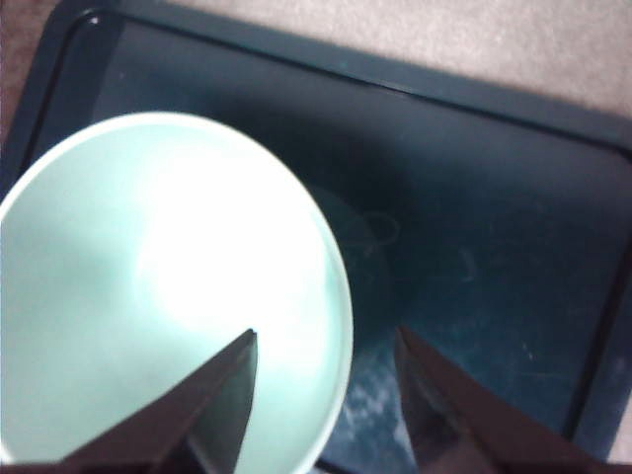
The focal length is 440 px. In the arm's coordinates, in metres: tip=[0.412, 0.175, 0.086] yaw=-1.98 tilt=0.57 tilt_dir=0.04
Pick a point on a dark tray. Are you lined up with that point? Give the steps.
Dark tray: pixel (475, 199)
Spot straight below the gripper: (333, 340)
Offset right in the picture ~ 0.043 m
Offset up in the picture ~ 0.048 m
Picture right, in the arm's axes = (cos(yaw), sin(yaw)) = (cos(-1.98), sin(-1.98)) = (-0.398, -0.917)
Picture up, in the arm's axes = (-sin(yaw), cos(yaw)) = (0.917, -0.398)
Move = offset right * picture right + offset up * picture up = 0.043 * (-0.398, -0.917) + 0.048 * (0.917, -0.398) = (0.027, -0.059) m
Goal = tip + move = (0.412, 0.175) + (0.027, -0.059) = (0.439, 0.116) m
Length of the move = sqrt(0.027**2 + (-0.059)**2) = 0.065 m
Lined up (within 0.02 m)? 0.065 >= 0.02, so no
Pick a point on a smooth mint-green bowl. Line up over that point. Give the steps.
Smooth mint-green bowl: pixel (159, 236)
Spot straight below the gripper: (333, 340)
Offset right in the picture ~ -0.079 m
Offset up in the picture ~ 0.036 m
Picture right, in the arm's axes = (cos(yaw), sin(yaw)) = (cos(-1.98), sin(-1.98)) = (-0.398, -0.917)
Picture up, in the arm's axes = (-sin(yaw), cos(yaw)) = (0.917, -0.398)
Move = offset right * picture right + offset up * picture up = -0.079 * (-0.398, -0.917) + 0.036 * (0.917, -0.398) = (0.064, 0.058) m
Goal = tip + move = (0.412, 0.175) + (0.064, 0.058) = (0.476, 0.233) m
Length of the move = sqrt(0.064**2 + 0.058**2) = 0.086 m
Lined up before the move (within 0.02 m)? 0.086 >= 0.02, so no
